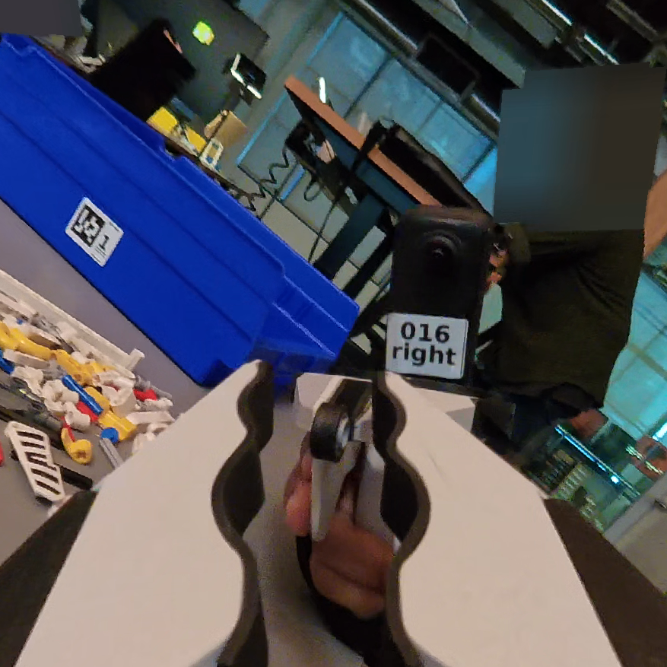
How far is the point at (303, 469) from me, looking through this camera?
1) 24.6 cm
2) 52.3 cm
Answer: 1
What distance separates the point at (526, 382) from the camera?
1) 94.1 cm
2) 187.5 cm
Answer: 2
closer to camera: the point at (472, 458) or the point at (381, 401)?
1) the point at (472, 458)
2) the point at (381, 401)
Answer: 1
